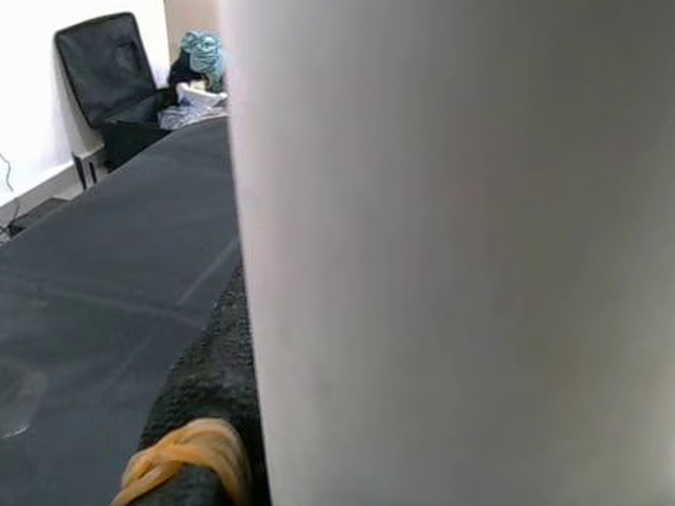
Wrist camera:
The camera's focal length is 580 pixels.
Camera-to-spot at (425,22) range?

0.042 meters

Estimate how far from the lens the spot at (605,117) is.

0.042 meters

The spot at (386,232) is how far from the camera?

0.049 meters

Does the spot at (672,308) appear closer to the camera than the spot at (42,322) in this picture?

yes

